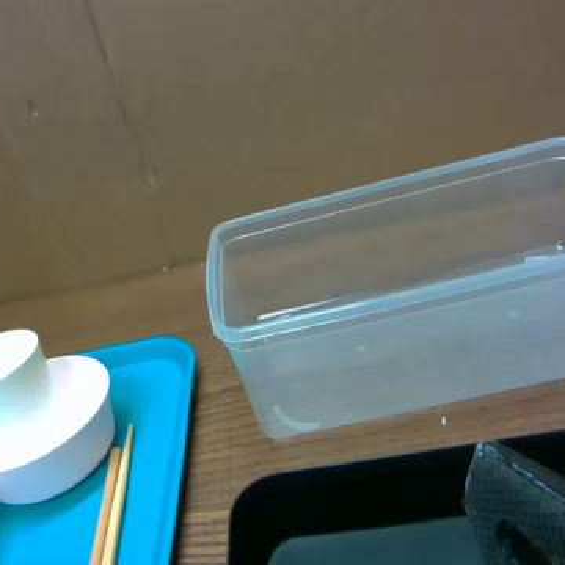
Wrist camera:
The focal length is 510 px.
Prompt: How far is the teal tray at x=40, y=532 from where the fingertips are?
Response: 29 centimetres.

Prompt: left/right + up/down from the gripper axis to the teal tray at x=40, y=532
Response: Left by 12 centimetres and down by 21 centimetres.

